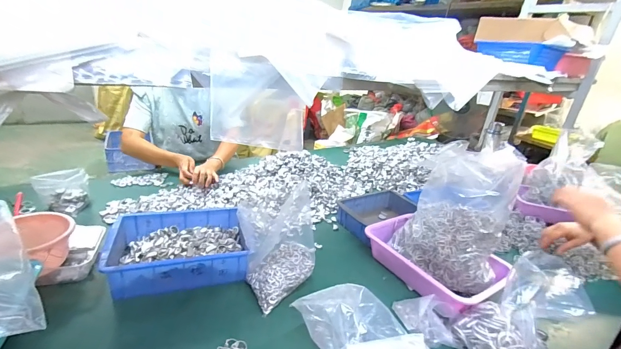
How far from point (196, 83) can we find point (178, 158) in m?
0.777

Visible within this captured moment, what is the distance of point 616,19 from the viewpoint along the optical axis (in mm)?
1172

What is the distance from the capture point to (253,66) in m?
0.429

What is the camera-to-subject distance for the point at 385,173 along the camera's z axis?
127.0 cm

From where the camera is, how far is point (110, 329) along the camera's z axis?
55.8 centimetres

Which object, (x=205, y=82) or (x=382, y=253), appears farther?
(x=382, y=253)

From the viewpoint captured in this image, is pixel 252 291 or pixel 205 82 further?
pixel 252 291

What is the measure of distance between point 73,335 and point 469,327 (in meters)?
0.709

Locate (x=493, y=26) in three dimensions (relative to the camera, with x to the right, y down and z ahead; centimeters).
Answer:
(69.0, -55.7, 116.1)

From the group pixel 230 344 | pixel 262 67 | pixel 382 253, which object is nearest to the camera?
pixel 262 67

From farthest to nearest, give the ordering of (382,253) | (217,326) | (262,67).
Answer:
(382,253)
(217,326)
(262,67)

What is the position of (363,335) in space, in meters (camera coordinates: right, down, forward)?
(0.089, 0.271, 0.517)

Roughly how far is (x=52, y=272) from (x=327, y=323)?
567 mm

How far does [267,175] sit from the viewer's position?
1063mm

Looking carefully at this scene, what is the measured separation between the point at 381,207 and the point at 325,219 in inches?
8.67

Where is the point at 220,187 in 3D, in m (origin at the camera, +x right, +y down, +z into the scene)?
(-0.295, 0.044, 1.010)

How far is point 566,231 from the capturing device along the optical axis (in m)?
0.804

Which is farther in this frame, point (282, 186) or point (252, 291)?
point (282, 186)

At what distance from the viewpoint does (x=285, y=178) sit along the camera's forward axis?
1.034 meters

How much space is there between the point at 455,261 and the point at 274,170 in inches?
25.16

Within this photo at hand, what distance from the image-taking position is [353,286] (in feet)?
1.950

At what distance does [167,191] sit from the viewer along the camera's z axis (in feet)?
3.260

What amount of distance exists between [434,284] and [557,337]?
25.9cm
